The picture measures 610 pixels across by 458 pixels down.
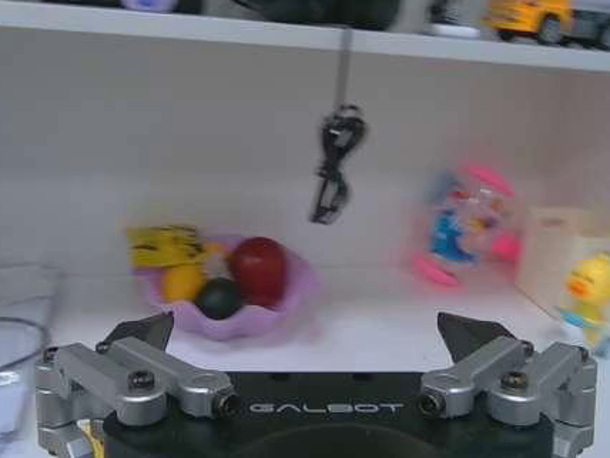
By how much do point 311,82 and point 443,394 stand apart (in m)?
0.651

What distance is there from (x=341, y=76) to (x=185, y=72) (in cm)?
20.7

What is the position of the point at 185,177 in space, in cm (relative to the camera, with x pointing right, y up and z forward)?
(-15.9, 6.9, 73.6)

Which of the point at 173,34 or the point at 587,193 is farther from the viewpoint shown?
the point at 587,193

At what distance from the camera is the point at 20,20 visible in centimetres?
40.2

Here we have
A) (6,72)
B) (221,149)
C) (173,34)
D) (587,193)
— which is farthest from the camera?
(587,193)

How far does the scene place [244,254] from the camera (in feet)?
2.232

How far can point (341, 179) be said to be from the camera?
526mm

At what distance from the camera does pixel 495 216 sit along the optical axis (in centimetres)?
77.9

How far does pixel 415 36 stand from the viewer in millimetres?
498

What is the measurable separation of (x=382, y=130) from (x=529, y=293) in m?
0.314

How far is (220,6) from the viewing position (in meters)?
0.663

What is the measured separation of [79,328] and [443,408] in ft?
1.887

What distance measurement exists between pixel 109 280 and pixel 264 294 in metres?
0.221

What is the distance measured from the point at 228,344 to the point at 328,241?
0.865 feet

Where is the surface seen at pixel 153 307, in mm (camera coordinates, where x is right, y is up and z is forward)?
(-187, -96, 685)

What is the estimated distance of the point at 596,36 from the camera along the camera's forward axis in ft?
2.089

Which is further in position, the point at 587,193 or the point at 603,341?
the point at 587,193

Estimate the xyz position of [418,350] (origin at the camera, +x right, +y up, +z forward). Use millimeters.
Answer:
(130, -139, 659)

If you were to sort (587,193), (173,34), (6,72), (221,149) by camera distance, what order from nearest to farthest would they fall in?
(173,34), (6,72), (221,149), (587,193)

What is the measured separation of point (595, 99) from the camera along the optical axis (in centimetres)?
80.5

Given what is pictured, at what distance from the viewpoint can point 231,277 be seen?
2.262ft

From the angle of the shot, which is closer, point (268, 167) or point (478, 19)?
point (478, 19)
